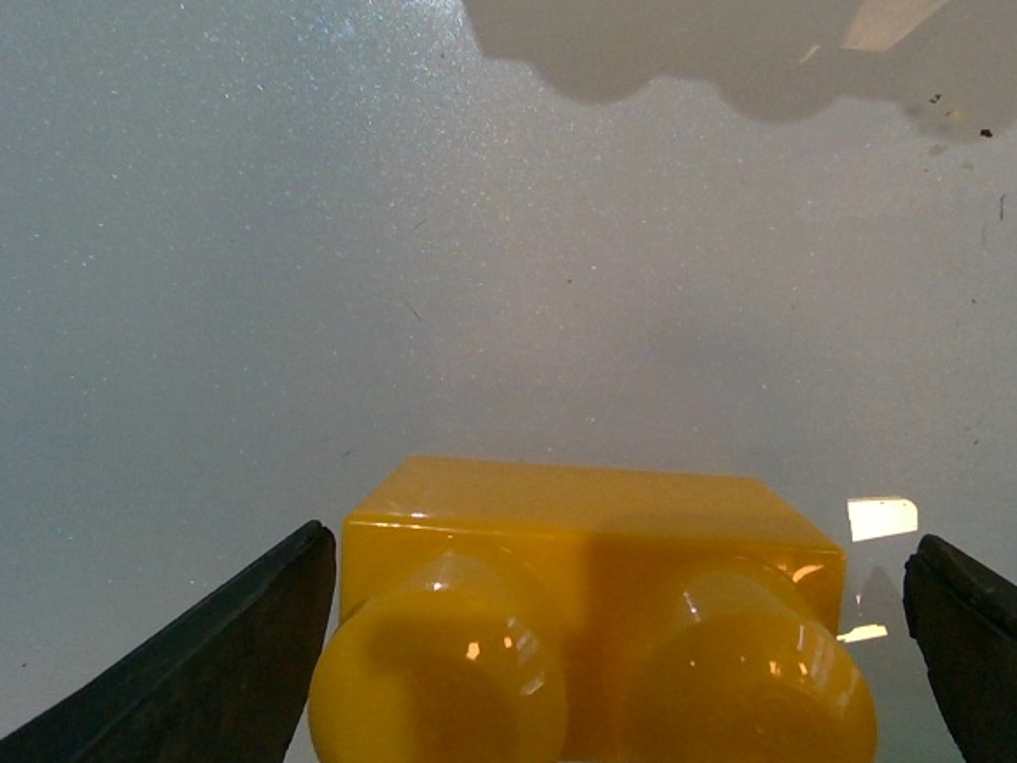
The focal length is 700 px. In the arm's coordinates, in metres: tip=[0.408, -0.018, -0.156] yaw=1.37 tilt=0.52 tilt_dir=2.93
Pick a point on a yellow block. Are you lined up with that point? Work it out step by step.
Yellow block: pixel (592, 562)
Spot straight below the gripper: (614, 552)
Error right in the image ≈ -0.005 m
Error up in the image ≈ 0.003 m
Image right, in the arm's axes = (cos(yaw), sin(yaw)) = (cos(1.37), sin(1.37)) = (0.199, 0.980)
Image up, in the arm's axes = (-sin(yaw), cos(yaw)) = (-0.980, 0.199)
Move = error right * image right + error up * image up = -0.005 * (0.199, 0.980) + 0.003 * (-0.980, 0.199) = (-0.004, -0.004) m
Goal = tip + move = (0.408, -0.018) + (-0.004, -0.004) = (0.404, -0.022) m
Distance to move = sqrt((-0.004)^2 + (-0.004)^2) = 0.006 m
Lined up (within 0.02 m)? 0.006 < 0.02, so yes
